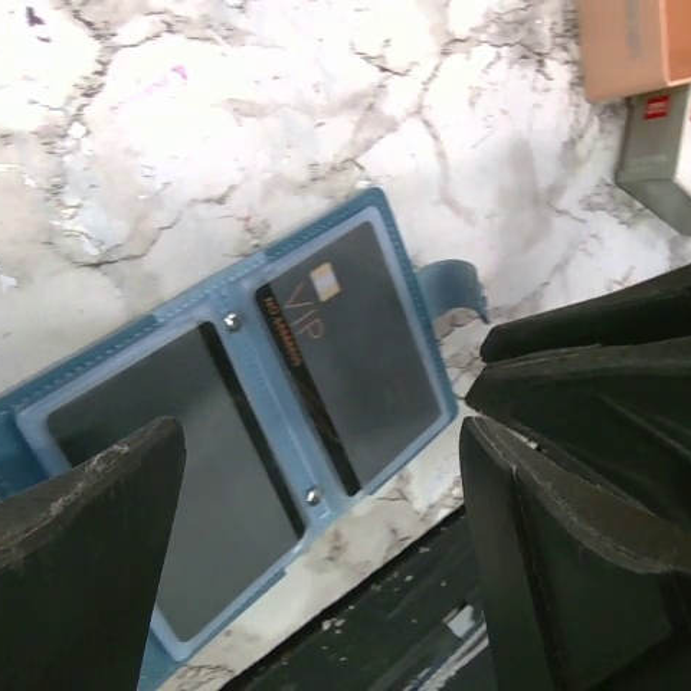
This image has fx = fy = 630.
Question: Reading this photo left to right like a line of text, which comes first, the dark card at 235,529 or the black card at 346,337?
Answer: the dark card

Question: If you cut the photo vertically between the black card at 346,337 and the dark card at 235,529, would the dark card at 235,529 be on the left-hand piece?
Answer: yes

